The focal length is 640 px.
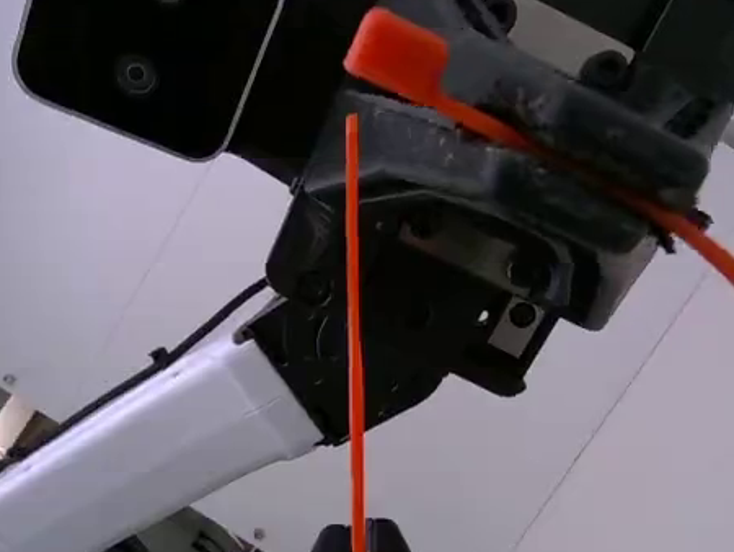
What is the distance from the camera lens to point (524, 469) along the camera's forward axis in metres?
0.83

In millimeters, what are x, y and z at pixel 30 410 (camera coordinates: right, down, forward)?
(-1508, 602, 2798)

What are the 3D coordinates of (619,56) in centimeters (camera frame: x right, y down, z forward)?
(4.3, -3.8, 11.3)

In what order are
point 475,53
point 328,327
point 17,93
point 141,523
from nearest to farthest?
point 475,53 < point 328,327 < point 141,523 < point 17,93

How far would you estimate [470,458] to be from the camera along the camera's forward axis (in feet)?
2.73

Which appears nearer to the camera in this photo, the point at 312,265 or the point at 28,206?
the point at 312,265

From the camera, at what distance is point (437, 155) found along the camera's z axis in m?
0.07

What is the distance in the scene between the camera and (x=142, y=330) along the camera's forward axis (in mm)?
830

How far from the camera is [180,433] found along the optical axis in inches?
9.88

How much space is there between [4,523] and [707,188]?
82.9 centimetres

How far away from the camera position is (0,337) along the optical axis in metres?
0.83

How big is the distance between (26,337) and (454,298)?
0.83 metres

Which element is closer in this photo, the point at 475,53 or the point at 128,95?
the point at 475,53

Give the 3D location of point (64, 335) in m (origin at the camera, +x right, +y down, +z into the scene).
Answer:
(-0.398, 0.079, 0.832)

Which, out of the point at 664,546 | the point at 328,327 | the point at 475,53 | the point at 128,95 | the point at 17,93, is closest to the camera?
the point at 475,53

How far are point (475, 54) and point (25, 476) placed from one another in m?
0.29

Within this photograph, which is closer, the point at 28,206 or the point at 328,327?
the point at 328,327

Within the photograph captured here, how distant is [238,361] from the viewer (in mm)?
234

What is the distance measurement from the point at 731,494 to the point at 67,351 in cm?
77.4

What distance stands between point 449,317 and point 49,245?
0.80m

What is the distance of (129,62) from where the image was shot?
124 millimetres

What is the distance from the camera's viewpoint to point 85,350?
0.83m

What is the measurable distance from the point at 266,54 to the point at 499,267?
6.6cm
